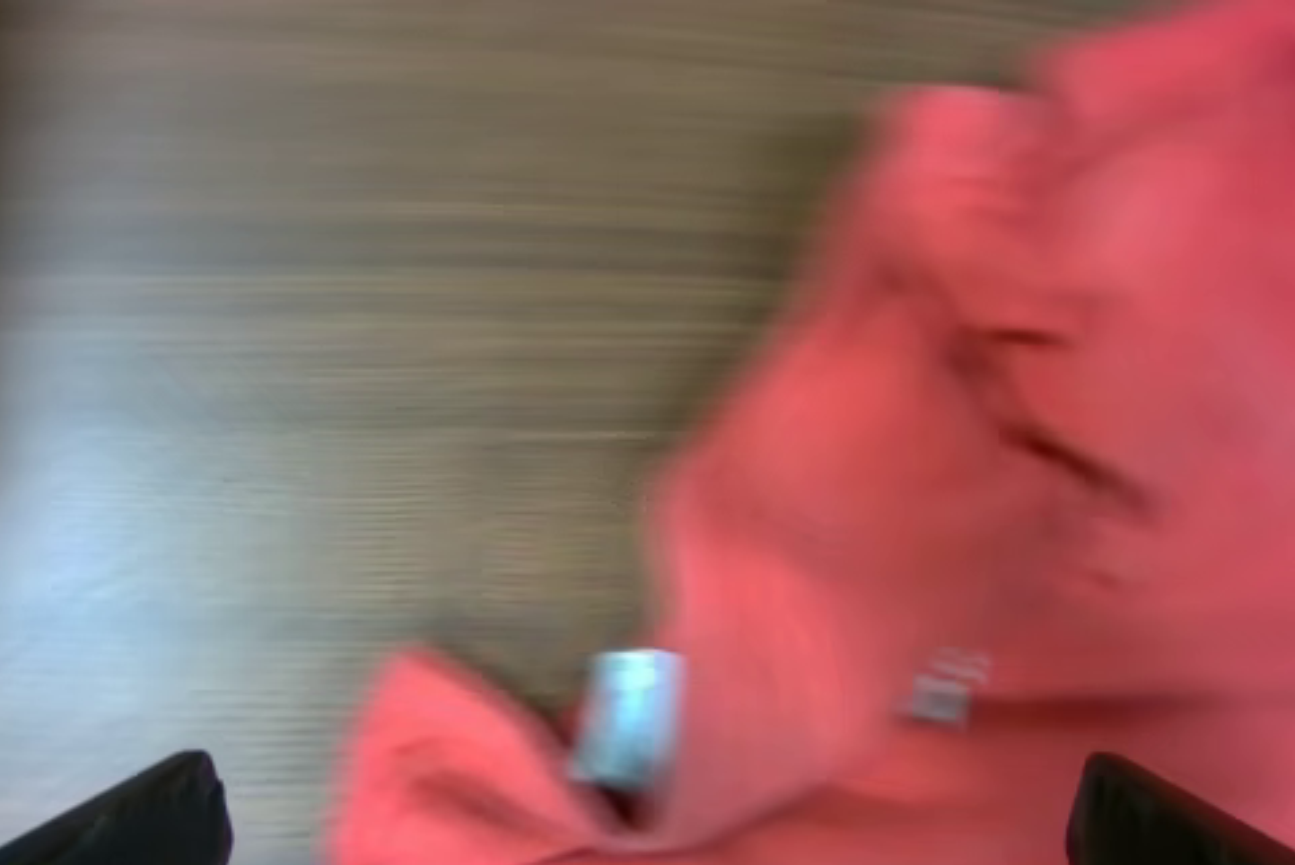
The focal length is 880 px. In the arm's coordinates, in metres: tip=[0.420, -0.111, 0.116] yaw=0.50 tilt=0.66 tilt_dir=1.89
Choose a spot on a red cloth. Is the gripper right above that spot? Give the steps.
Red cloth: at (1250, 338)
Going straight down, the gripper lands at: (580, 715)
Gap right in the picture: about 0.184 m
Gap up in the picture: about 0.103 m
Picture right, in the arm's axes = (cos(yaw), sin(yaw)) = (cos(0.50), sin(0.50)) = (0.878, 0.479)
Picture up, in the arm's axes = (-sin(yaw), cos(yaw)) = (-0.479, 0.878)
Move = gap right * picture right + gap up * picture up = 0.184 * (0.878, 0.479) + 0.103 * (-0.479, 0.878) = (0.112, 0.179) m
Goal = tip + move = (0.420, -0.111) + (0.112, 0.179) = (0.532, 0.068) m
Distance to move = sqrt(0.112^2 + 0.179^2) = 0.211 m
Lined up (within 0.02 m)? 0.211 >= 0.02, so no
